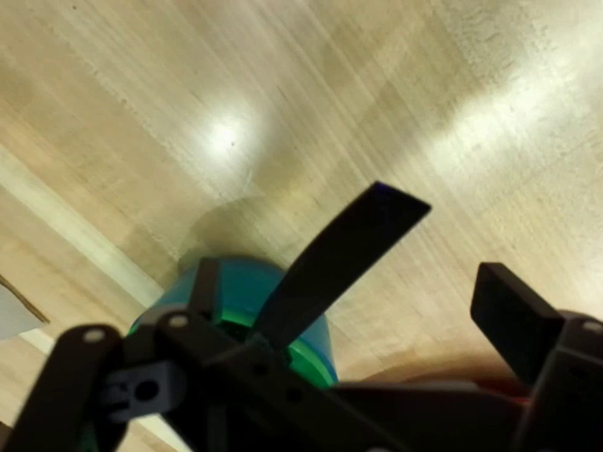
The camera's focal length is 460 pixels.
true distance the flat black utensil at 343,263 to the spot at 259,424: 7.2 cm
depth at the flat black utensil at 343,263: 14.6 cm
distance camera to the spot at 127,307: 31.1 cm
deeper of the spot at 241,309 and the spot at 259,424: The spot at 241,309
